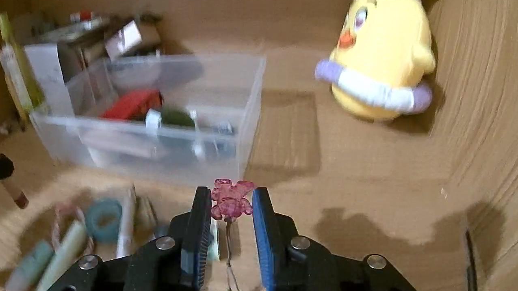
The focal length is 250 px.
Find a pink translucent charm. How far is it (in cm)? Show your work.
Pixel: (232, 204)
Edge pixels: (230, 221), (233, 184)
Span in the image = sqrt((233 - 230)**2 + (221 - 184)**2) = 37 px
True span ~ 1.9 cm
Depth = focal length * true span / span in the image = 250 * 1.9 / 37 = 12.8 cm
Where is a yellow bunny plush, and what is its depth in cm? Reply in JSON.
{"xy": [379, 61], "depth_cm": 23.1}
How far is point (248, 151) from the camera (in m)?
0.255
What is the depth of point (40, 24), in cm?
41.1
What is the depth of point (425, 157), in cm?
23.6
